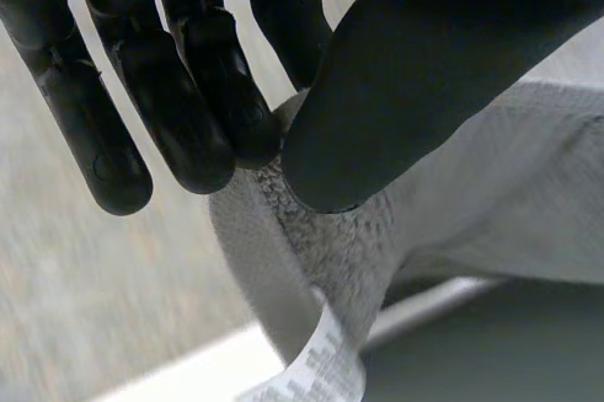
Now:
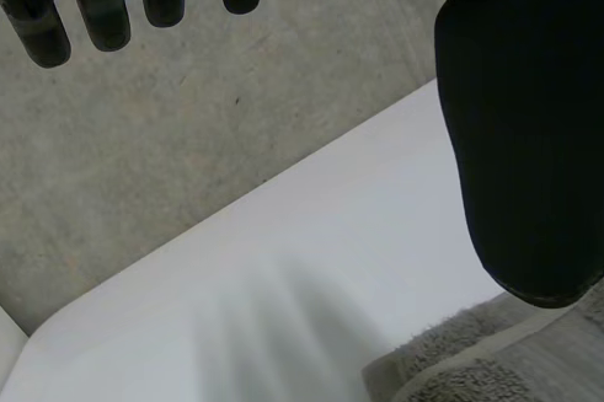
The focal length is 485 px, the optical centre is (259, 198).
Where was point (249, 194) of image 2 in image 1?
[236, 335]
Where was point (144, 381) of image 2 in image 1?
out of view
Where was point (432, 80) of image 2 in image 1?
hidden
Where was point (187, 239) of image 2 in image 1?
[171, 374]
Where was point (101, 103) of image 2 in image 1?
[110, 235]
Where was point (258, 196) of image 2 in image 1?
[245, 338]
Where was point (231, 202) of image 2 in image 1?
[219, 340]
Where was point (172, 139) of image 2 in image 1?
[171, 275]
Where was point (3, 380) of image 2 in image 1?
out of view
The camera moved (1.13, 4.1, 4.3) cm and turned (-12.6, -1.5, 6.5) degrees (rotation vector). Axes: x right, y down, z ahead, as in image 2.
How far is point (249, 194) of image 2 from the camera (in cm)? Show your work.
Same point in image 1: (236, 335)
Lens distortion: small
Without the rotation = (236, 335) rotated by (12.6, 1.5, -6.5) degrees = (258, 226)
Parallax in y = 226 - 194 = 32 px
Pixels from centre = 226 - 198 = 28 px
Depth = (focal length * move down - pixels from centre * move ahead) / parallax = (485 * 4.1 - 28 * 4.3) / 32 = (1988.5 - 120.4) / 32 = 1868.1 / 32 = 58.4 cm
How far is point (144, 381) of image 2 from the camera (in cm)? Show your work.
Same point in image 1: out of view, so can't triangulate
Depth by eye ≈ 36.6 cm
